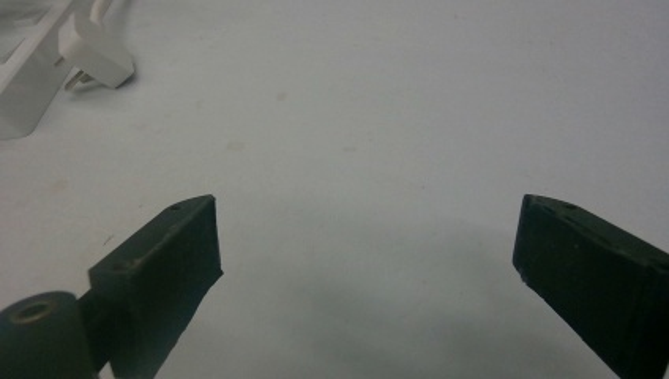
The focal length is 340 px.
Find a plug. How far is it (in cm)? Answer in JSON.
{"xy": [89, 49], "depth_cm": 19.5}
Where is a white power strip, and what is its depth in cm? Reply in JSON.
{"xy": [26, 100], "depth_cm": 19.7}
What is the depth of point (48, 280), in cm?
13.6
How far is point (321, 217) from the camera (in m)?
0.14
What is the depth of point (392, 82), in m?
0.20
